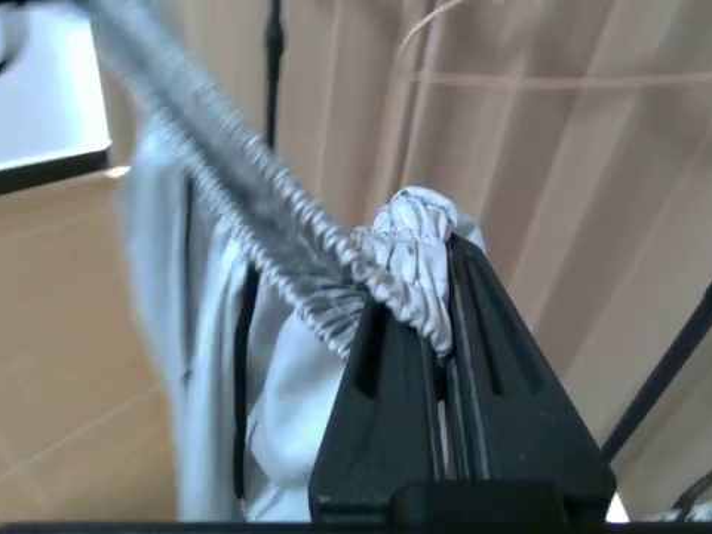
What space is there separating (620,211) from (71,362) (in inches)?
48.15

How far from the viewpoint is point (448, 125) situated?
84.5 cm

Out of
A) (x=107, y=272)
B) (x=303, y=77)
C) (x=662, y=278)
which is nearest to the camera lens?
(x=662, y=278)

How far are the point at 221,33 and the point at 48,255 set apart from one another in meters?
0.862

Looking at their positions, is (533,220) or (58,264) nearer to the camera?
(533,220)

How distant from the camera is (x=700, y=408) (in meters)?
0.818

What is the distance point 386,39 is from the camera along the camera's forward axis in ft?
2.746

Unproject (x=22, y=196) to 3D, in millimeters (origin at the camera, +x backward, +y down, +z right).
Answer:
(-1664, -233, -1094)

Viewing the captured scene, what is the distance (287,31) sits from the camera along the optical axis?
956mm

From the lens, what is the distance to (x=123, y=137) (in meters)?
1.635

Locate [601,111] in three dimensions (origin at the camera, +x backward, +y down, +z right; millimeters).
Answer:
(-688, -232, 367)

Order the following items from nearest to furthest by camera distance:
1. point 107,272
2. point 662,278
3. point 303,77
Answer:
1. point 662,278
2. point 303,77
3. point 107,272

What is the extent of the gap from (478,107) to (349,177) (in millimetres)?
337

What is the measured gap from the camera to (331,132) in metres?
1.013

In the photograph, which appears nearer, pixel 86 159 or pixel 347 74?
pixel 347 74

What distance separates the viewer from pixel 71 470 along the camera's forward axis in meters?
0.984

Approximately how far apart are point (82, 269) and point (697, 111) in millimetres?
1501

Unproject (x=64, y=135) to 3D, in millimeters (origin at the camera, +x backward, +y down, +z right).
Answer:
(-1700, -445, -984)

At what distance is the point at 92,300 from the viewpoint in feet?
4.381

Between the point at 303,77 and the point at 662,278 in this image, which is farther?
the point at 303,77

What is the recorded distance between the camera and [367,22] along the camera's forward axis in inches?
33.13

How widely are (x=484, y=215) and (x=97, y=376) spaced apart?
94.9 cm

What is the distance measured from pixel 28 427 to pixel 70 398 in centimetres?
9.0
